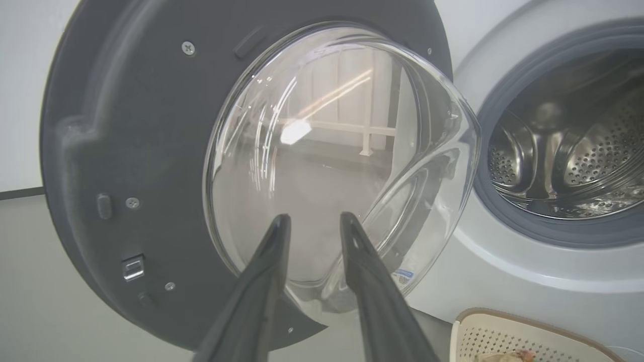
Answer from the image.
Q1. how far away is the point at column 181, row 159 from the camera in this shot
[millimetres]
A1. 167

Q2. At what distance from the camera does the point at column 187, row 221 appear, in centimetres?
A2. 18.2

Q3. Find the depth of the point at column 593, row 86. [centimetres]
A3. 53.2

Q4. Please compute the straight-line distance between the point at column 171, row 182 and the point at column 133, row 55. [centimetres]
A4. 7.8

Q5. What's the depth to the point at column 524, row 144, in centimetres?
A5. 65.9

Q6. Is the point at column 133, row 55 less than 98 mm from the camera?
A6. No.

